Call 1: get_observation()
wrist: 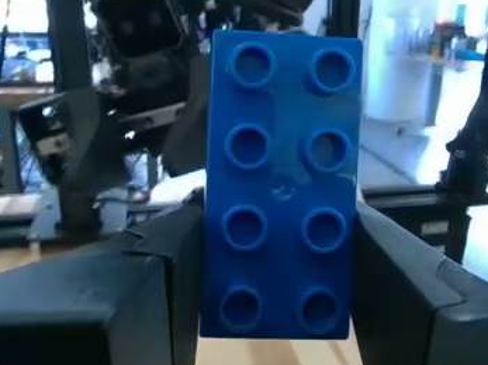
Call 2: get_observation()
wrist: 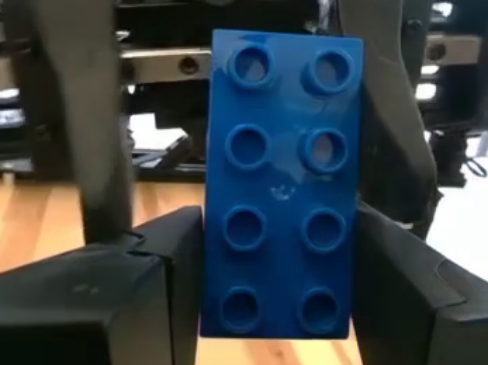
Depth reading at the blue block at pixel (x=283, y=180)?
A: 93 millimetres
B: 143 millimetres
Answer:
A: 93 millimetres
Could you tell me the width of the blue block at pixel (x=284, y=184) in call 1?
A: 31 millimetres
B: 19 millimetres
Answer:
A: 31 millimetres
